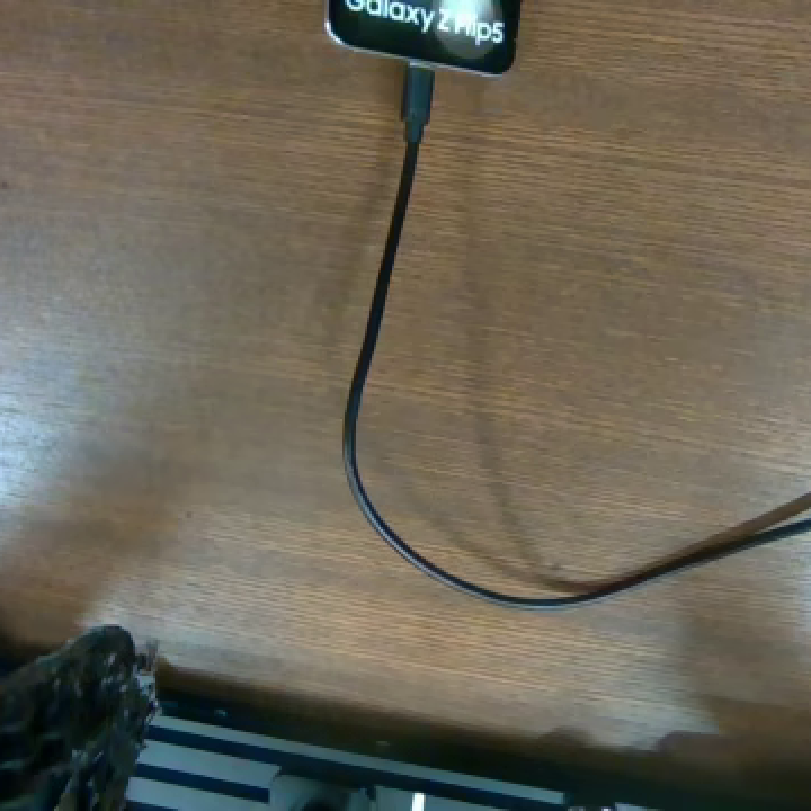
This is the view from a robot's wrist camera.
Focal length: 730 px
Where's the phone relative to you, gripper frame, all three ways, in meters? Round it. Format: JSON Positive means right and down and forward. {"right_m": -0.02, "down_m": -0.08, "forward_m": 0.22}
